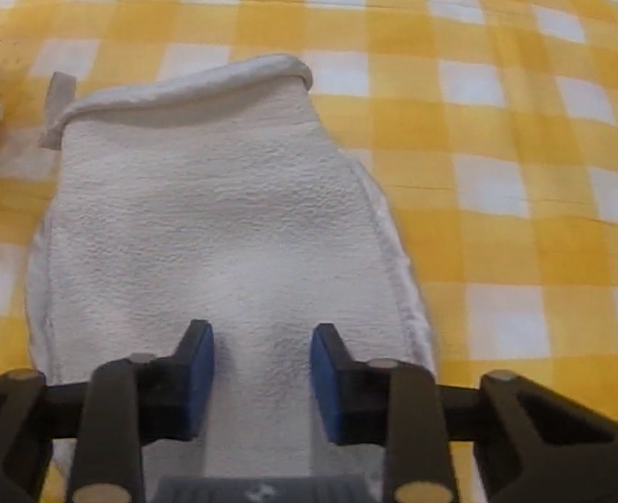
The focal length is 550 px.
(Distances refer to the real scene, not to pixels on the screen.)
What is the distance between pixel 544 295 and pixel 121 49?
0.197 m

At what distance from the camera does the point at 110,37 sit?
22.3 centimetres

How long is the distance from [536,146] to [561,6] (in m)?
0.115

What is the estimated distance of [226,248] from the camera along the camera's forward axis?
5.68 inches

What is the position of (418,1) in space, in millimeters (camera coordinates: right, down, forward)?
(56, -121, 246)

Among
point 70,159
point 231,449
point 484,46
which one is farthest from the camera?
point 484,46

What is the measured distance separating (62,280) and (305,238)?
6.8cm

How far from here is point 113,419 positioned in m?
0.073

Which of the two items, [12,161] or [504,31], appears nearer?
[12,161]

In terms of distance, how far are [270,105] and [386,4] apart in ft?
0.400

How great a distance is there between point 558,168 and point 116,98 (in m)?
0.168

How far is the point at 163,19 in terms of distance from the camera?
0.230 metres

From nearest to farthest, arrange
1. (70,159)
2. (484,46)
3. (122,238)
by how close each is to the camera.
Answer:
(122,238)
(70,159)
(484,46)

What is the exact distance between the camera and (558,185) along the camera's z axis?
198 mm

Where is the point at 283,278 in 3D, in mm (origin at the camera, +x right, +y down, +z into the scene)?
(-6, 7, 140)

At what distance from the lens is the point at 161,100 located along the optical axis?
0.525 ft

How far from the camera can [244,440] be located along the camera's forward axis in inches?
4.74

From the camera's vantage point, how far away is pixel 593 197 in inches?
7.72

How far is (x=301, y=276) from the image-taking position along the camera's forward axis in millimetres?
141

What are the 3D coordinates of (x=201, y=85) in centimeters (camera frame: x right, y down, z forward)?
(-3.2, -4.9, 15.6)

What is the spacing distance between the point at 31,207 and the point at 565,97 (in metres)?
0.226

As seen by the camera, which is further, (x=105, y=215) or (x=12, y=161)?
(x=12, y=161)

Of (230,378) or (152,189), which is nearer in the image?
(230,378)
